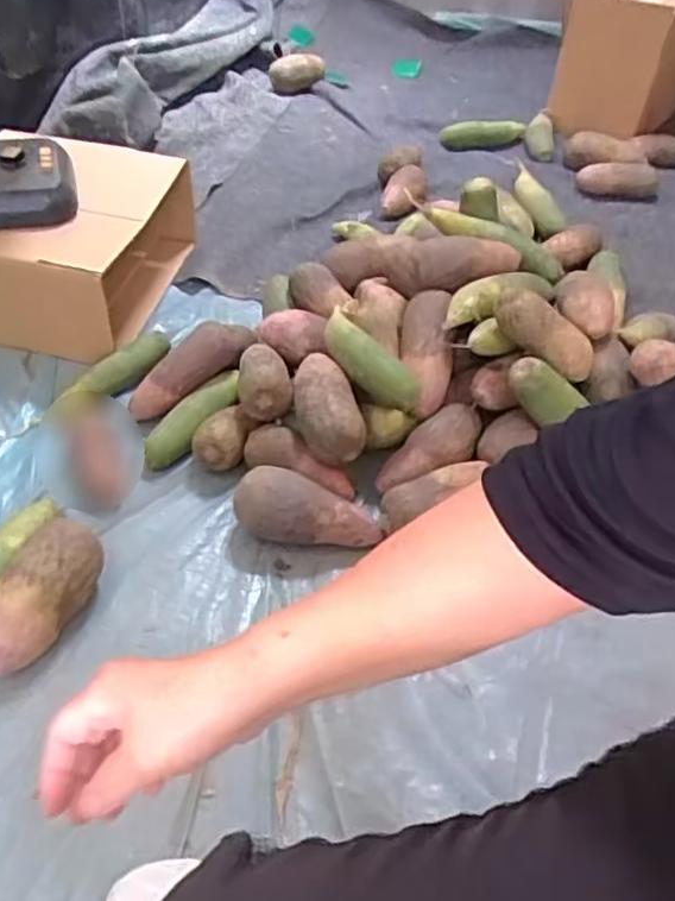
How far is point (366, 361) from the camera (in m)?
0.88
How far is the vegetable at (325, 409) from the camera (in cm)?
87.5
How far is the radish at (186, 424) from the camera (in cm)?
94.6
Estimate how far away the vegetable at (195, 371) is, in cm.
97.4
